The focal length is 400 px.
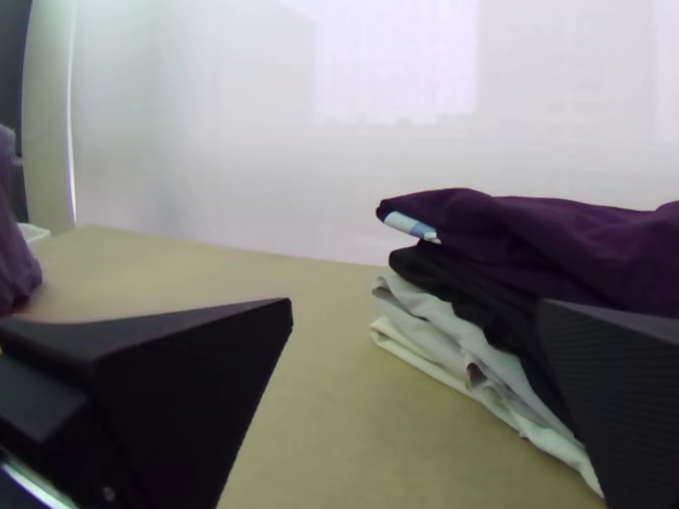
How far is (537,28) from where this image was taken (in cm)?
50.7

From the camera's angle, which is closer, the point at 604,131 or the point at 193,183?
the point at 604,131

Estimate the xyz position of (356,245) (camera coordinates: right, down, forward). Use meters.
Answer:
(0.032, -0.017, 0.740)

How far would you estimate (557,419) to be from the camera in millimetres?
203

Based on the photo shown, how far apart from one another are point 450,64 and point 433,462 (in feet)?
1.929

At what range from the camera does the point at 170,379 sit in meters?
0.063

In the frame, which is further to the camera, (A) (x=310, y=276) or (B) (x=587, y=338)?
(A) (x=310, y=276)

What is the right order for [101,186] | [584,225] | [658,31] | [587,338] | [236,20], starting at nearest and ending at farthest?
1. [587,338]
2. [584,225]
3. [658,31]
4. [236,20]
5. [101,186]

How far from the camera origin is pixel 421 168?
25.78 inches

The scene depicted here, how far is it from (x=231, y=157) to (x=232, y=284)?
0.367 meters

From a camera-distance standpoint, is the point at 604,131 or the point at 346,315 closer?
the point at 346,315

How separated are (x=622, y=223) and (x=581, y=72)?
452mm

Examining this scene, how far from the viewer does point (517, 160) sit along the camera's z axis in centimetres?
58.9

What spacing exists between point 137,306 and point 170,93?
1.909 ft

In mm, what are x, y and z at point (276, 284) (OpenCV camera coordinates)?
(-86, 41, 533)

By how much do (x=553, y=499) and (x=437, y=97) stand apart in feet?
1.970

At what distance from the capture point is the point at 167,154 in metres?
0.872

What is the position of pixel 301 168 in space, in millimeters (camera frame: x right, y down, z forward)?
(-75, -162, 740)

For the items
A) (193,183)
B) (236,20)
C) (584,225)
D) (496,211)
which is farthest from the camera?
(193,183)

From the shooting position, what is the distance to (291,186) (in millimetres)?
760

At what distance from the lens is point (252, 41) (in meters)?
0.706

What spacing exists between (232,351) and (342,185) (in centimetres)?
65.3

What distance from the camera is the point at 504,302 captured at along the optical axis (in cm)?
25.8
